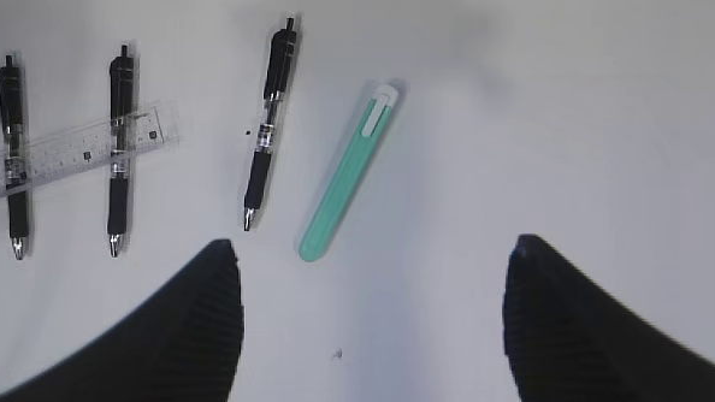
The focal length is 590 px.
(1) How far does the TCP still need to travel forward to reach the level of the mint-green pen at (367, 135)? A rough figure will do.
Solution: approximately 10 in
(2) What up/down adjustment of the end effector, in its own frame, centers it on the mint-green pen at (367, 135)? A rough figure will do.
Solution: down 3 in
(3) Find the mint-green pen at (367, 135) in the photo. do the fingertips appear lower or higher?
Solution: lower
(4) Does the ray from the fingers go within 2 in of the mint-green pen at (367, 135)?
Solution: no
